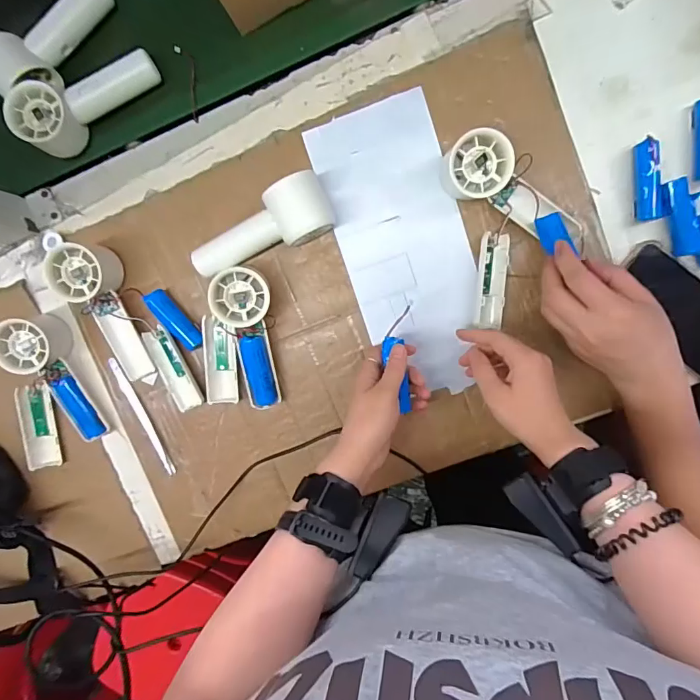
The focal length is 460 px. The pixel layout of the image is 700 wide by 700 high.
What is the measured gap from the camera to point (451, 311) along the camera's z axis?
48.4 centimetres

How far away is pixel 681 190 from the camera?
1.444ft

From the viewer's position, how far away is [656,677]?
0.634ft

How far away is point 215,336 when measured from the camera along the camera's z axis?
19.62 inches

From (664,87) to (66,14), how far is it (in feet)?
1.92

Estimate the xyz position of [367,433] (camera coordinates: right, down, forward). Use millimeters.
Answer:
(15, 71, 391)

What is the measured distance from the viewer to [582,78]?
0.45 metres

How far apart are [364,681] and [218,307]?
0.34 meters

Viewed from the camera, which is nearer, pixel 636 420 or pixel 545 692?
pixel 545 692

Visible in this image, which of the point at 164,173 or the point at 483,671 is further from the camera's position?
the point at 164,173

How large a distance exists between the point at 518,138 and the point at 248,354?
34.7 cm

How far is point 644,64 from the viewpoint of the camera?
1.452 ft

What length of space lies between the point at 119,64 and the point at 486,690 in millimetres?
581

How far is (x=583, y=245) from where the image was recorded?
1.521 ft

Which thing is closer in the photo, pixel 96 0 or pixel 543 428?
pixel 543 428

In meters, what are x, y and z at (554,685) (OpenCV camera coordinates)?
(0.084, 0.139, 0.187)

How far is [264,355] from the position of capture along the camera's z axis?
48.3 centimetres

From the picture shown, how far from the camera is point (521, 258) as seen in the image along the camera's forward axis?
472 mm

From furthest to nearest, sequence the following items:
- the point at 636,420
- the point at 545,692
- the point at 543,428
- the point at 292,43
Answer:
1. the point at 292,43
2. the point at 636,420
3. the point at 543,428
4. the point at 545,692

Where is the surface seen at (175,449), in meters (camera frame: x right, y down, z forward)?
(-0.200, 0.115, 0.525)

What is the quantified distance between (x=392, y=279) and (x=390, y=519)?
0.782ft

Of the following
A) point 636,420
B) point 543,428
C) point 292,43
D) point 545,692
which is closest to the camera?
point 545,692

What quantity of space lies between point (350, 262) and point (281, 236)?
0.08 metres
